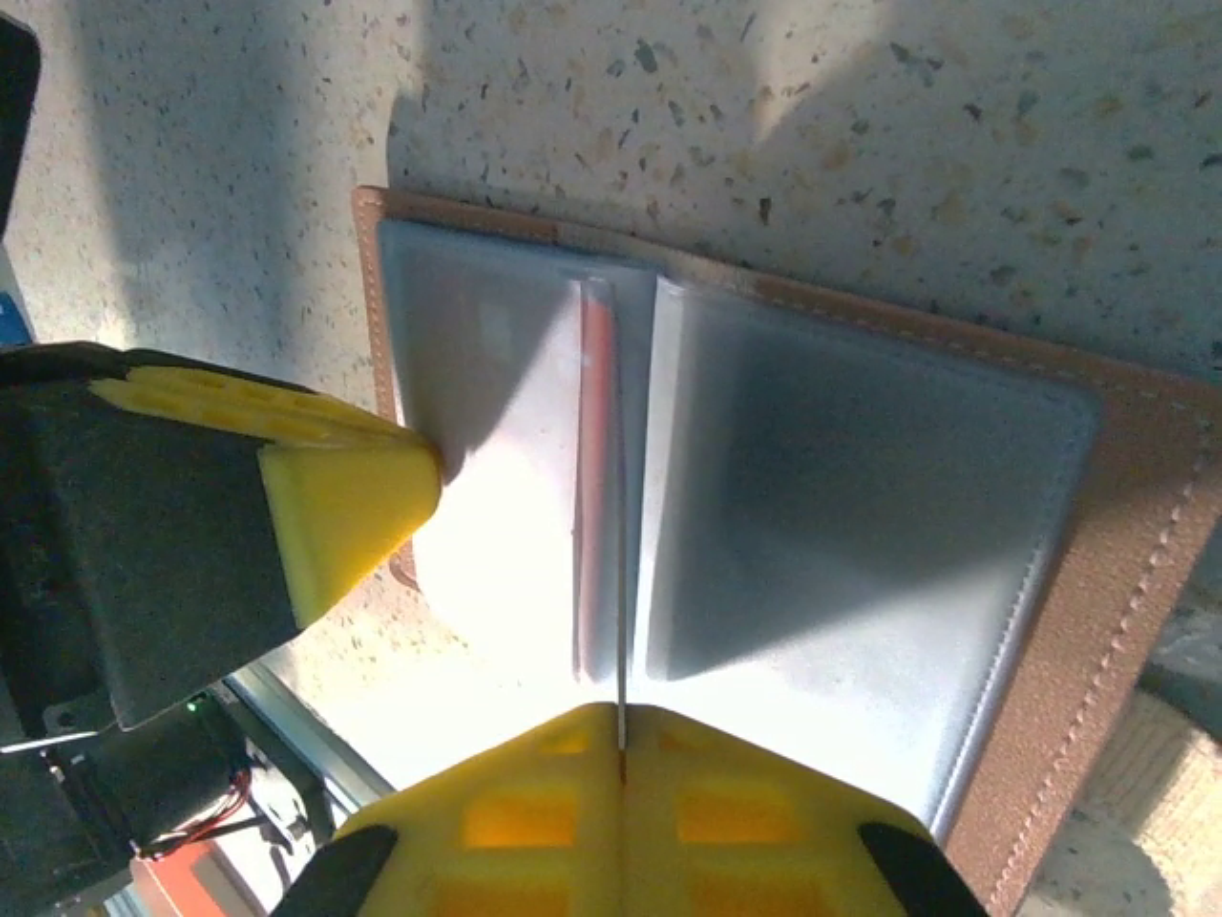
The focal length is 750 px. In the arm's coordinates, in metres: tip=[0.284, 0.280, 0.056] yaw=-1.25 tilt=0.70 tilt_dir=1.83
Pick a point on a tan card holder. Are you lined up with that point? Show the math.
Tan card holder: pixel (1148, 505)
Spot straight below the gripper: (783, 603)
Offset right in the image: about 0.043 m
Offset up in the image: about 0.030 m
Image right, in the arm's axes = (cos(yaw), sin(yaw)) = (cos(-1.25), sin(-1.25)) = (0.315, -0.949)
Image up, in the arm's axes = (-sin(yaw), cos(yaw)) = (0.949, 0.315)
Move = offset right * image right + offset up * image up = 0.043 * (0.315, -0.949) + 0.030 * (0.949, 0.315) = (0.042, -0.031) m
New position = tip + move = (0.284, 0.280) + (0.042, -0.031) = (0.326, 0.249) m
Length of the move = sqrt(0.042^2 + (-0.031)^2) = 0.052 m
Lined up (within 0.02 m)? 0.052 >= 0.02, so no
